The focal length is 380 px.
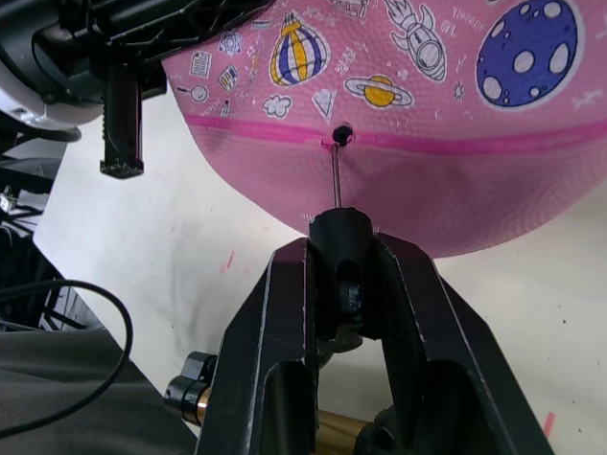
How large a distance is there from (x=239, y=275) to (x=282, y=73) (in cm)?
18.2

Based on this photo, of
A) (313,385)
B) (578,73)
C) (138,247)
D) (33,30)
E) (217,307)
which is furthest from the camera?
(138,247)

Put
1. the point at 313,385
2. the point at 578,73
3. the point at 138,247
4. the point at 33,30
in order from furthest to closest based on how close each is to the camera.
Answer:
the point at 138,247, the point at 33,30, the point at 578,73, the point at 313,385

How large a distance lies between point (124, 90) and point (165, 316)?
23.5cm

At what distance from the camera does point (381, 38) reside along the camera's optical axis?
110mm

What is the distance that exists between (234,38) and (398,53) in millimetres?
63

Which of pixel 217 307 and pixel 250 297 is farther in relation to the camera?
pixel 217 307

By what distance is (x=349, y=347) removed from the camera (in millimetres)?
92

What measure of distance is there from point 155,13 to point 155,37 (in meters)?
0.01

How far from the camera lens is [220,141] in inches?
5.79

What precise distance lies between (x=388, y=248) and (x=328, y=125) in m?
0.05

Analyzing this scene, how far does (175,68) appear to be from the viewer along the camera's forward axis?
0.496 feet

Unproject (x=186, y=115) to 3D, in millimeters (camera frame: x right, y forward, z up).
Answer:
(-49, 158, 47)

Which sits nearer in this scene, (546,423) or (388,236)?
(388,236)

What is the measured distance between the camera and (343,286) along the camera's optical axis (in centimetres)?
8.3

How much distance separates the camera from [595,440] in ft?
0.45

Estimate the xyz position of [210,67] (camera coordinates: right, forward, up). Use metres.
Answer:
(-0.037, 0.147, 0.063)

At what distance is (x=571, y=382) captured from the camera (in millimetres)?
144

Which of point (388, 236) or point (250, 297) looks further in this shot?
point (388, 236)

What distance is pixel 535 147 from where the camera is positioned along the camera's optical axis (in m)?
0.10

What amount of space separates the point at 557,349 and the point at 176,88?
0.621 feet

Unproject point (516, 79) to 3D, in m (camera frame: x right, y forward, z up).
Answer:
(0.055, 0.095, 0.038)

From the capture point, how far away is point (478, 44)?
99 millimetres
